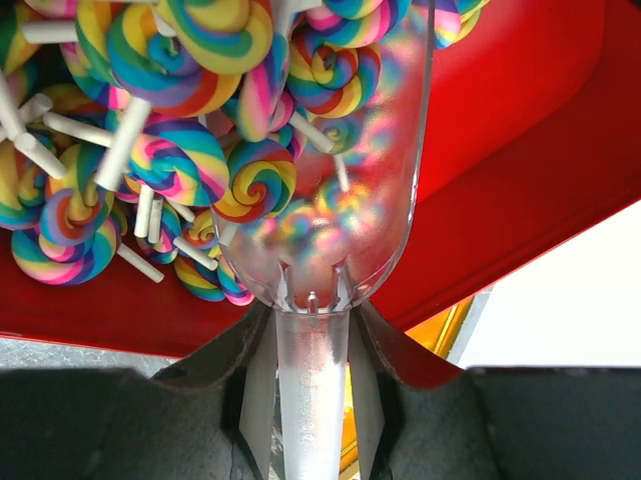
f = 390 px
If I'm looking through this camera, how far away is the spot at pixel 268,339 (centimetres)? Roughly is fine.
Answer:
10 cm.
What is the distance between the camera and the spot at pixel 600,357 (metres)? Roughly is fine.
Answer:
0.50 m.
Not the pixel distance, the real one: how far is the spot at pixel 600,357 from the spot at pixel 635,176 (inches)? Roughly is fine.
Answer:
18 in.
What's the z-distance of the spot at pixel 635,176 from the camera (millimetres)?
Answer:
157 mm.
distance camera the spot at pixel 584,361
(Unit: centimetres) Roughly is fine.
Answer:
51 cm.
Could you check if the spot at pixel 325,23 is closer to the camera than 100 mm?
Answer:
Yes.
